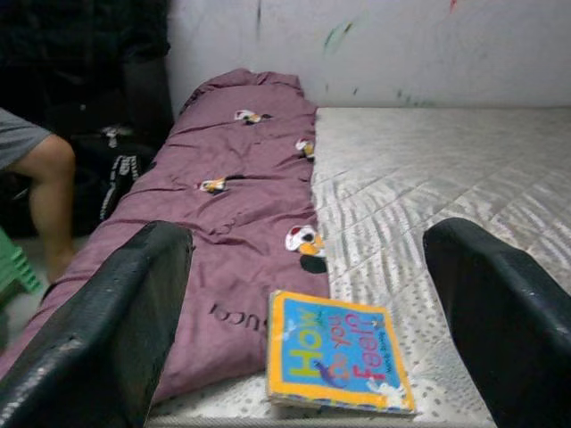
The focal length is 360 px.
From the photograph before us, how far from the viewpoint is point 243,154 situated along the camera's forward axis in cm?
100.3

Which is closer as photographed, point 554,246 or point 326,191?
point 554,246

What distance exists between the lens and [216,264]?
617 millimetres

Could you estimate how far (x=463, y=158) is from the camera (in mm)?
1034

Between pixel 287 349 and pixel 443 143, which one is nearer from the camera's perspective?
pixel 287 349

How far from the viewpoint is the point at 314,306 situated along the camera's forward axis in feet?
1.71

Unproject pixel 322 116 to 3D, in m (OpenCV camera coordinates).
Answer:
(0.140, -0.353, 1.371)

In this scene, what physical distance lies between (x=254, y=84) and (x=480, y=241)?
1399 millimetres

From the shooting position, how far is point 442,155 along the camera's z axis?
3.456 feet

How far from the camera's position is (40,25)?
40.06 inches

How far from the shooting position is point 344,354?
0.46 metres

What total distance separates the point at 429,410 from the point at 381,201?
48.1 cm

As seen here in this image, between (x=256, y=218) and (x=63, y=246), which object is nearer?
(x=256, y=218)

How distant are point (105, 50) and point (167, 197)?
542 mm

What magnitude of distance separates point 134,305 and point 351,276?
57.8 centimetres

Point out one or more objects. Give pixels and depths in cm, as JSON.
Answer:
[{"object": "book", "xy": [338, 353], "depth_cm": 46.4}]

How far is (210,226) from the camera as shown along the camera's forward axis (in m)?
0.70

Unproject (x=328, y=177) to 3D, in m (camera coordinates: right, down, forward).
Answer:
(0.111, -0.083, 0.935)
